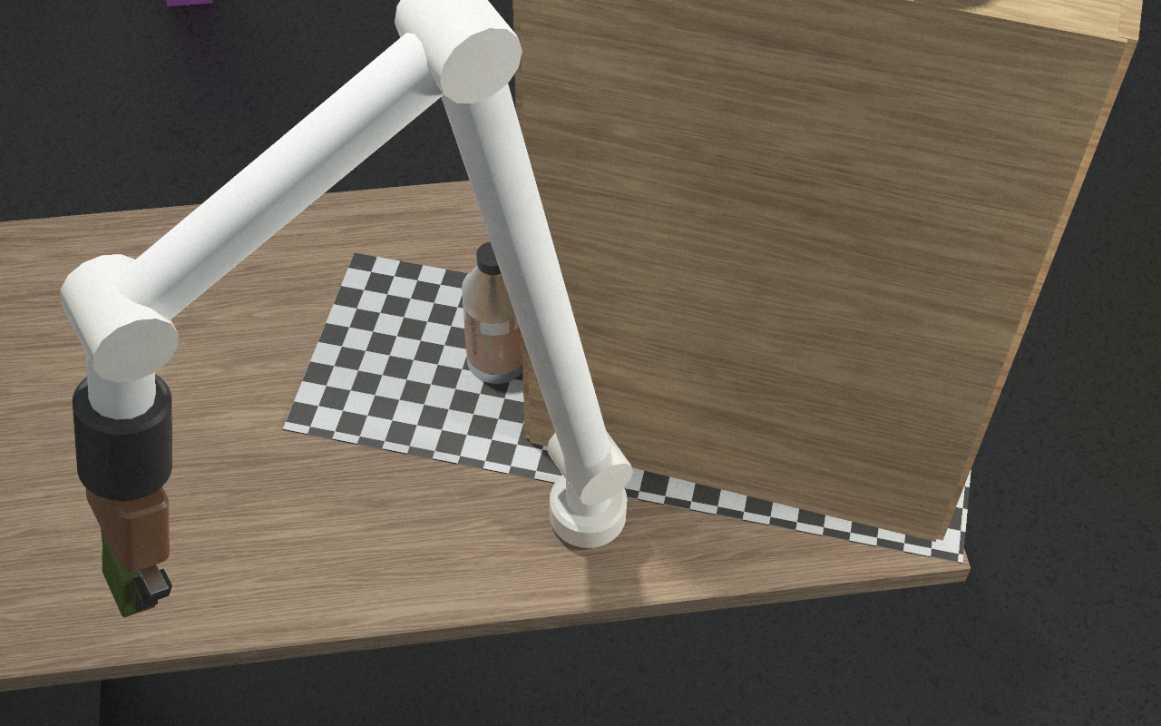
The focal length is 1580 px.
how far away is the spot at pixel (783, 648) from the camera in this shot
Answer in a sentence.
The spot at pixel (783, 648) is at a depth of 237 centimetres.

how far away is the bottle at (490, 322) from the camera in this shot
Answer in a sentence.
The bottle at (490, 322) is at a depth of 150 centimetres.

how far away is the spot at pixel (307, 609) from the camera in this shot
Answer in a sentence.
The spot at pixel (307, 609) is at a depth of 143 centimetres.

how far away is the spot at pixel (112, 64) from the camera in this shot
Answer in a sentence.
The spot at pixel (112, 64) is at a depth of 311 centimetres.

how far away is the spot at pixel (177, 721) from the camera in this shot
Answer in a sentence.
The spot at pixel (177, 721) is at a depth of 229 centimetres.

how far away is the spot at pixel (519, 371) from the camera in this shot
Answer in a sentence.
The spot at pixel (519, 371) is at a depth of 158 centimetres.

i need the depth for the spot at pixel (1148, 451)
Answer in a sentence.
From where the picture was taken, the spot at pixel (1148, 451) is about 260 centimetres away.

